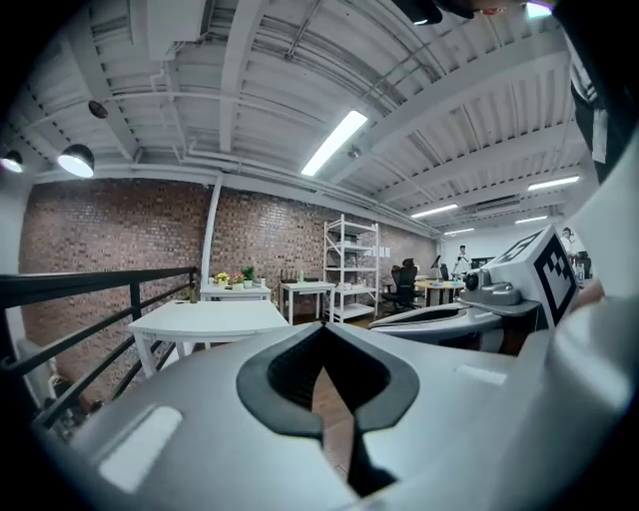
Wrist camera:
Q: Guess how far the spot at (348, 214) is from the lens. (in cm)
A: about 364.3 cm
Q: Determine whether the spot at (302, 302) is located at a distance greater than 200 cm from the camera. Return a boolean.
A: true
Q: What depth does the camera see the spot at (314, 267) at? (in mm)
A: about 3042 mm
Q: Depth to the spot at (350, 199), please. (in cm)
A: about 324.4 cm
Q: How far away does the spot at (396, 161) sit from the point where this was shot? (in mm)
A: about 2386 mm
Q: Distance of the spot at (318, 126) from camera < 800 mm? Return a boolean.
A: false
